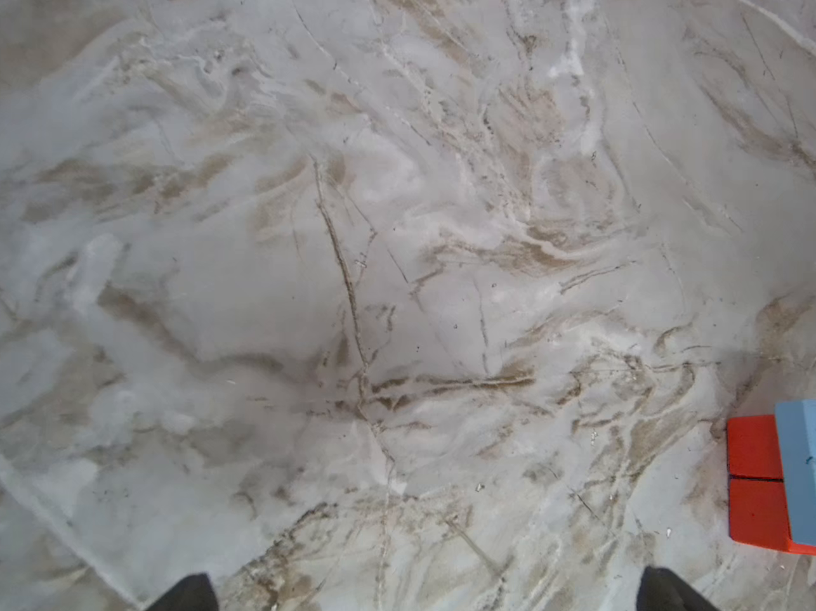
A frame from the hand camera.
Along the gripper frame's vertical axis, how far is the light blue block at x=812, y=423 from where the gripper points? 25 millimetres down
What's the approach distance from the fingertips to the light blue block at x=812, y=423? 99 millimetres
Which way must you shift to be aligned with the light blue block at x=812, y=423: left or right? Right
